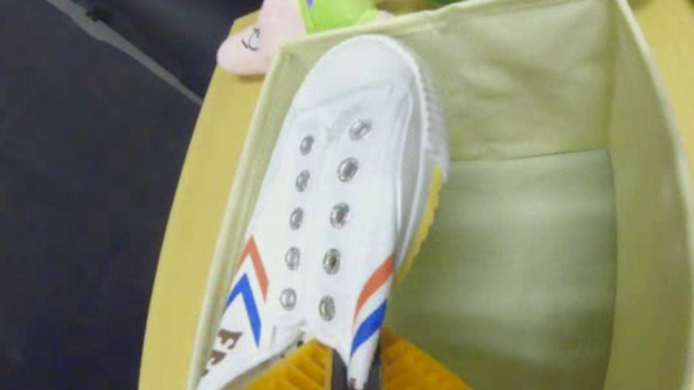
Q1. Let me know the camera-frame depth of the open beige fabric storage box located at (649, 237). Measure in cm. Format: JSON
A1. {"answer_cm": 14.7}

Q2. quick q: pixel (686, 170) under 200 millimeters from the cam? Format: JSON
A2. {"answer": true}

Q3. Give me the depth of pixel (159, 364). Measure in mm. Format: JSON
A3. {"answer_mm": 354}

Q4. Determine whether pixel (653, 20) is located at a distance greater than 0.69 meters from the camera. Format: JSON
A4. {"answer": false}

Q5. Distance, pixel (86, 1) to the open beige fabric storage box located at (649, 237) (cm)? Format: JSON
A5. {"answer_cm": 95.0}

